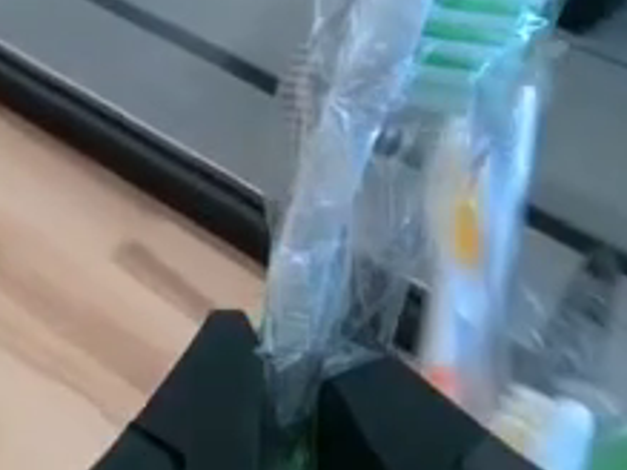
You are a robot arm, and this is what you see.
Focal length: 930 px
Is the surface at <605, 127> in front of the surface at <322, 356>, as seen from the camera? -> No.
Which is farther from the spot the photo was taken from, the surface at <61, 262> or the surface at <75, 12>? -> The surface at <75, 12>.
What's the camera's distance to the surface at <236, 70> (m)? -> 2.24 meters.
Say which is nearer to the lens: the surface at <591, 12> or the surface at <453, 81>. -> The surface at <453, 81>.
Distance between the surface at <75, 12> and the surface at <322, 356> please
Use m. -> 2.36 meters.
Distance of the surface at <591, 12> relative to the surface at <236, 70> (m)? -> 1.20 meters.
